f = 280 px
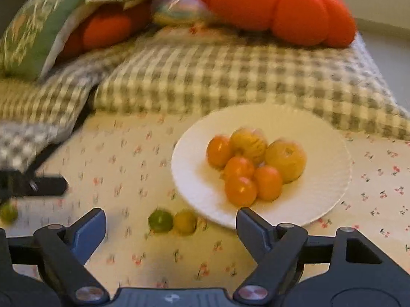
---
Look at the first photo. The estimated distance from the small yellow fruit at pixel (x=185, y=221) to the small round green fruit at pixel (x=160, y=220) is 1.1 in.
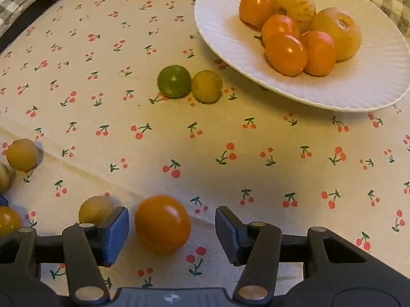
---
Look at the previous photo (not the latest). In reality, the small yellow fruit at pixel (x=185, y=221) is 1.0 in wide.
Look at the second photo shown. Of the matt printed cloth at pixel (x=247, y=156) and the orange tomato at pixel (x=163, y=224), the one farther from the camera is the matt printed cloth.
